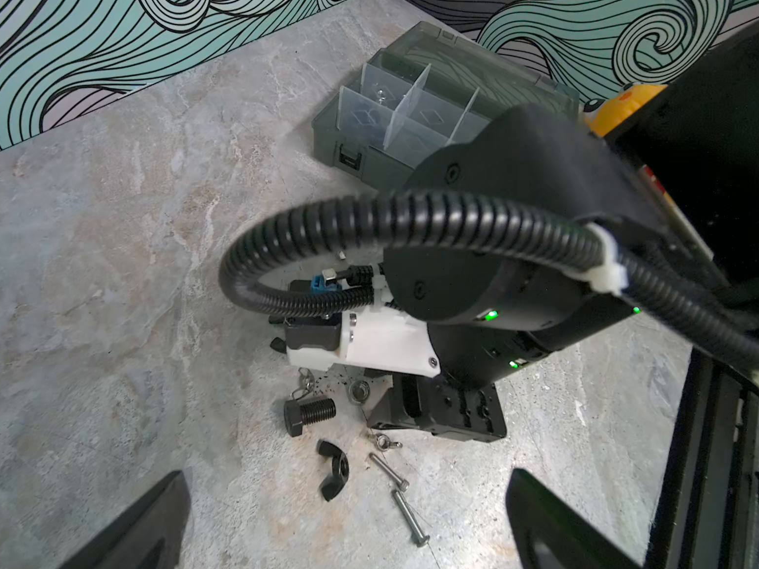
Which of the black bolt seen at (301, 414) or the thin screw seen at (421, 538) leaves more empty space between itself and the top of the image?
A) the thin screw
B) the black bolt
Answer: A) the thin screw
Suppose the black bolt seen at (301, 414) is to be moved into the thin screw seen at (421, 538)'s column of the photo. Is the needed shift toward the right?
A) yes
B) no
Answer: A) yes
Which direction, right or left from the camera's perspective, does the black bolt seen at (301, 414) travel if someone pushes it directly away from the thin screw seen at (421, 538)?
A) right
B) left
Answer: B) left
